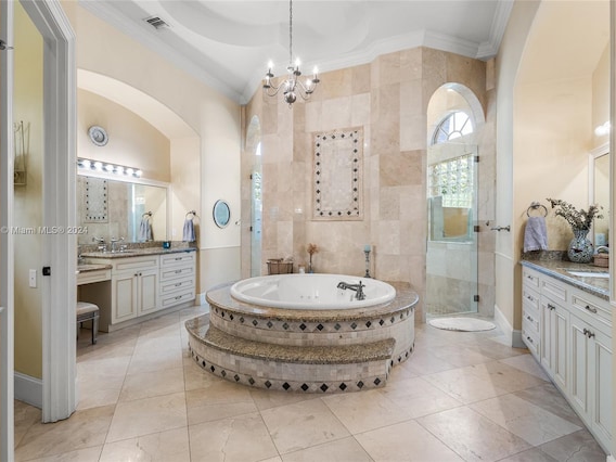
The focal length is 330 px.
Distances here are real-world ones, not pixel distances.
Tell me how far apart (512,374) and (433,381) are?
68 cm

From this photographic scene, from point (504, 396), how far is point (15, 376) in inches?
130

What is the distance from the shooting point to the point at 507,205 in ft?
11.1

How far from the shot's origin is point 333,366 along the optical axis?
2.29 m

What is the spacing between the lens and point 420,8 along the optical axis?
135 inches

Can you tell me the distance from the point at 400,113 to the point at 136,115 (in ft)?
11.4

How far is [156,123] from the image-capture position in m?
4.52

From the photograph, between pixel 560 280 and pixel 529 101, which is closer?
pixel 560 280

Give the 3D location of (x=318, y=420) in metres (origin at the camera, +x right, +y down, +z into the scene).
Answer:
(0.06, 1.13, 1.96)

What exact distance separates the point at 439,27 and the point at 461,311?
11.2 feet

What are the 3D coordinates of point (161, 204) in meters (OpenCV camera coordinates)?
(-2.19, -0.39, 4.79)

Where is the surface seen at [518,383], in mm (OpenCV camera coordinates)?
(1547, 1122, 2479)

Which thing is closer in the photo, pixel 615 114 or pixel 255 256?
pixel 615 114

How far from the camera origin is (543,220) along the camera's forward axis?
2994 mm

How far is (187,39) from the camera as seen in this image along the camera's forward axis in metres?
3.94

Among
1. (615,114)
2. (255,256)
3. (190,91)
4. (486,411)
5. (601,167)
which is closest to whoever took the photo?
(615,114)

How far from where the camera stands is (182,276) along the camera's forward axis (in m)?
4.50

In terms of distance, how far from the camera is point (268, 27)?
12.7 feet

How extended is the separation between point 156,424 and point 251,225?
12.4 ft

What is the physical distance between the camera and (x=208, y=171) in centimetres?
493

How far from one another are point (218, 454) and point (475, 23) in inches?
179

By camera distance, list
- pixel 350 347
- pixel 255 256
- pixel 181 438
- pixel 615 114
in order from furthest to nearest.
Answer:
pixel 255 256
pixel 350 347
pixel 181 438
pixel 615 114

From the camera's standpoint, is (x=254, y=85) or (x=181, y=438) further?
(x=254, y=85)
